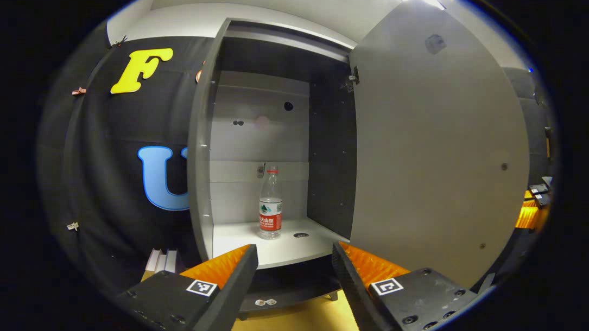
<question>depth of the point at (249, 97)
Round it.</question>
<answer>57 cm</answer>
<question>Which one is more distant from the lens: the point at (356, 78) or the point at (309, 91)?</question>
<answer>The point at (309, 91)</answer>
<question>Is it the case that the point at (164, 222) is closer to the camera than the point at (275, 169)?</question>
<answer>No</answer>
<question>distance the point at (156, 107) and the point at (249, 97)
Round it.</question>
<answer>43 cm</answer>
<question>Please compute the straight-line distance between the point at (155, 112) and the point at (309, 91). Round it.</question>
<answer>67 cm</answer>
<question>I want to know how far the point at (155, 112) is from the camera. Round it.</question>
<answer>53 cm</answer>
